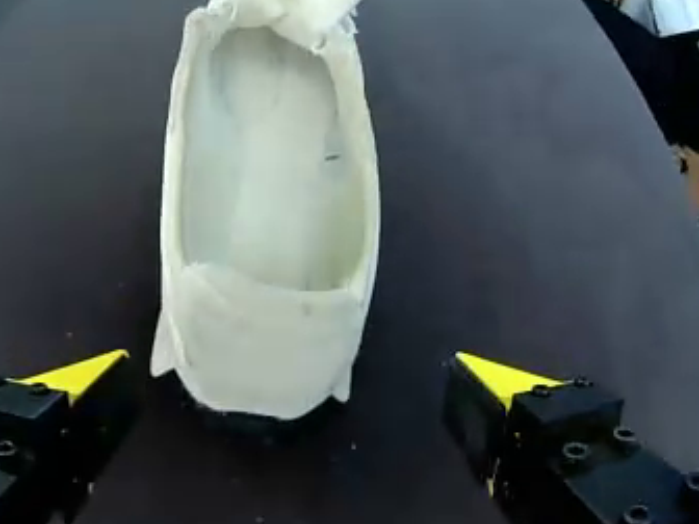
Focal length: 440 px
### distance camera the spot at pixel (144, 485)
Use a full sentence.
The depth of the spot at pixel (144, 485) is 170 millimetres.

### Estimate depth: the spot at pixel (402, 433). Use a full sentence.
The range from the camera to the spot at pixel (402, 433) is 209 millimetres.

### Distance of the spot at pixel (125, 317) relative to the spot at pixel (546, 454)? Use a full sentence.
The estimated distance from the spot at pixel (125, 317) to the spot at pixel (546, 454) is 195 millimetres.

